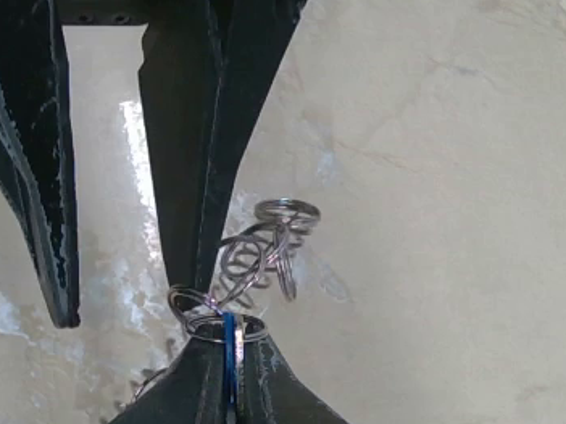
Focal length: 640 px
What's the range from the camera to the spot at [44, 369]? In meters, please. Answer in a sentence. Looking through the camera, the spot at [44, 369] is about 0.328 m away.
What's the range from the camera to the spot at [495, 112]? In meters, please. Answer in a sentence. Looking through the camera, the spot at [495, 112] is about 0.459 m away.
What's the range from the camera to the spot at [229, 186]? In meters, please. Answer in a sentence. Looking through the camera, the spot at [229, 186] is about 0.144 m away.
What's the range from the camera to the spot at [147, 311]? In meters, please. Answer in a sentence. Looking through the camera, the spot at [147, 311] is about 0.352 m away.
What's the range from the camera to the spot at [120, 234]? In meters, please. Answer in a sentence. Looking through the camera, the spot at [120, 234] is about 0.363 m away.
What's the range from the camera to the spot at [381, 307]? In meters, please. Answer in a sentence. Looking through the camera, the spot at [381, 307] is about 0.389 m away.
